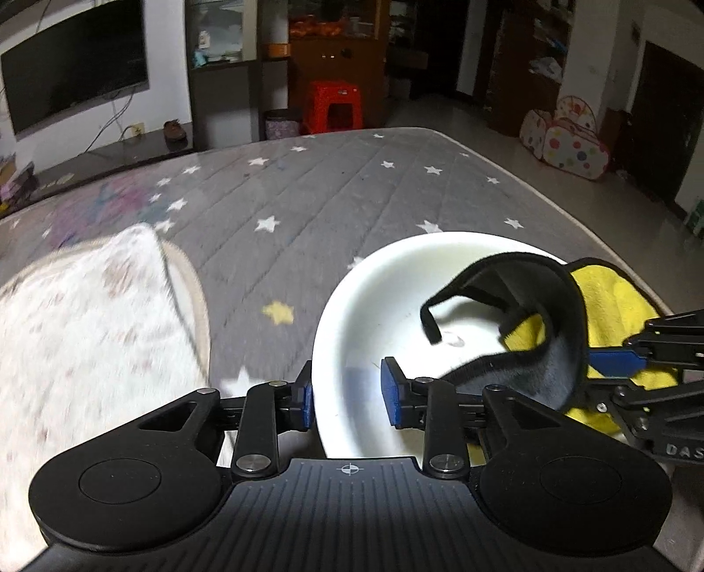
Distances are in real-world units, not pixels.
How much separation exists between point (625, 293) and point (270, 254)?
27.5 cm

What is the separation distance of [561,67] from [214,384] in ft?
14.435

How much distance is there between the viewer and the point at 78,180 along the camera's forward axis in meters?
1.197

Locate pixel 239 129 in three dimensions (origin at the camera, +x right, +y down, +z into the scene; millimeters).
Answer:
(-713, -1026, 1855)

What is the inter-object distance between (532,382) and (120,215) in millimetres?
405

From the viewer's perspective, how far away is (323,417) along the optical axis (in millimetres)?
122

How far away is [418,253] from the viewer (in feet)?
0.645

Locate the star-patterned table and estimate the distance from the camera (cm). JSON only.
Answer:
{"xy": [308, 193], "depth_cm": 33.4}

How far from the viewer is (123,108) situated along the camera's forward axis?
147.3 centimetres

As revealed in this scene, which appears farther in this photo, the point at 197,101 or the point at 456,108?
the point at 456,108

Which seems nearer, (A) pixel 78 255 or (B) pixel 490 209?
(A) pixel 78 255

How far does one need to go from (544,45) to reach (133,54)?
3.863 metres

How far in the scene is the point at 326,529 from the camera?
4.4 centimetres

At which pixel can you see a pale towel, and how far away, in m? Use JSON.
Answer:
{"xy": [88, 317], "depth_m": 0.197}

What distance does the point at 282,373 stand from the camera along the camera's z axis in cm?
18.2

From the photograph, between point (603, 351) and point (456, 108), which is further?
point (456, 108)

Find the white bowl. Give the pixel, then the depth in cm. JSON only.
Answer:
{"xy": [373, 280], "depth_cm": 18.2}

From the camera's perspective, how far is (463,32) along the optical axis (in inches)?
132.24

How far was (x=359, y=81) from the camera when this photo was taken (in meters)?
2.027

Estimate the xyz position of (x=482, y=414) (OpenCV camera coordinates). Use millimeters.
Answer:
(40, 38, 88)
